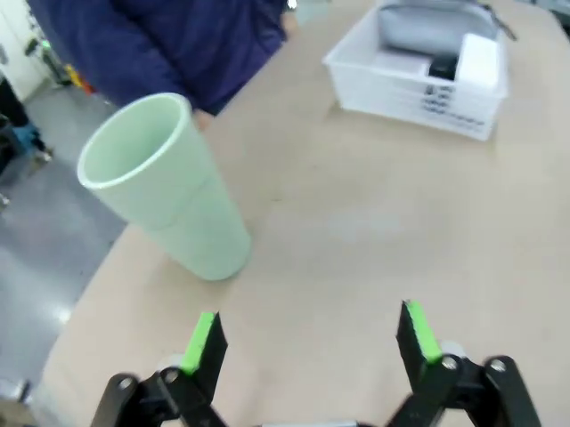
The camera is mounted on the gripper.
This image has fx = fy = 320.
Does the spot at 170,111 lie farther from the camera than the spot at 44,123?
No.
Out of the spot at 119,305 and the spot at 302,100, which one is the farther away?
The spot at 302,100.
What's farther from the viewpoint: the spot at 246,116 or the spot at 507,382?
The spot at 246,116.
Could you check if the spot at 202,186 is closer to the camera than 6.5 in?
No.
Can you estimate how far the spot at 302,100 is from the spot at 507,382? A rough figure will do.
17 in.
